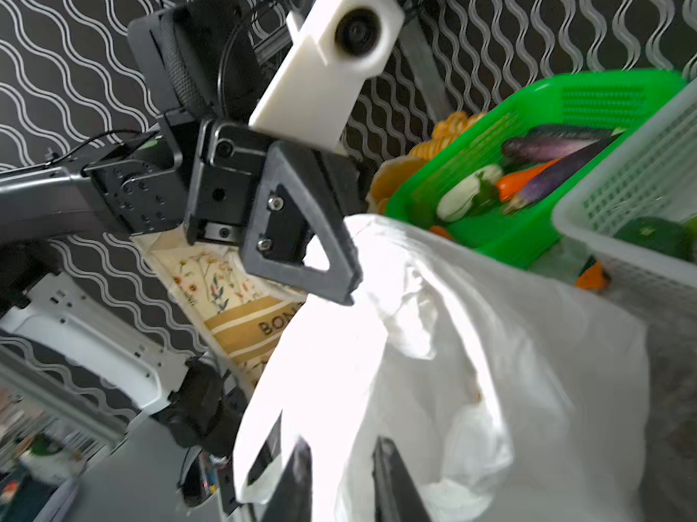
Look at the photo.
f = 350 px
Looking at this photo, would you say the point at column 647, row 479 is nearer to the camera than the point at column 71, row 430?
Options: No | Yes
Yes
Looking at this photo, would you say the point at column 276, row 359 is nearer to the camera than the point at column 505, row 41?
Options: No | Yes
Yes
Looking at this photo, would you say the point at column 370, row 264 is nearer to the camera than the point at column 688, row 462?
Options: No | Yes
Yes
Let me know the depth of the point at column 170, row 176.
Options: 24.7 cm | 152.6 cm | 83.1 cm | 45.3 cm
24.7 cm
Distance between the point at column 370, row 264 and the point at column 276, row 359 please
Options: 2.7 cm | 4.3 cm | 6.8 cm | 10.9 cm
6.8 cm
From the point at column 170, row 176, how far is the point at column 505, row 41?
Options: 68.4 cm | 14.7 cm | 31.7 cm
68.4 cm
